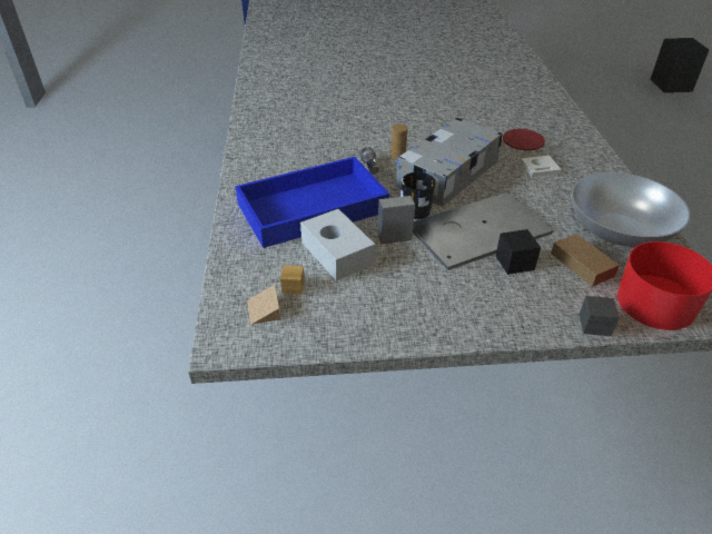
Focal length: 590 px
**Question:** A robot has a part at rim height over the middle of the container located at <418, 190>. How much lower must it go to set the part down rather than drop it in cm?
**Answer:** 5.9

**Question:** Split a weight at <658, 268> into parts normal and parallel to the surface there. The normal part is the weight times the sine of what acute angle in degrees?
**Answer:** 3

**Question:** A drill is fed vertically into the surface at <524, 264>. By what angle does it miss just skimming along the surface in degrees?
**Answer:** 0

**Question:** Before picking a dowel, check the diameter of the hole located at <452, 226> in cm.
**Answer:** 3.2

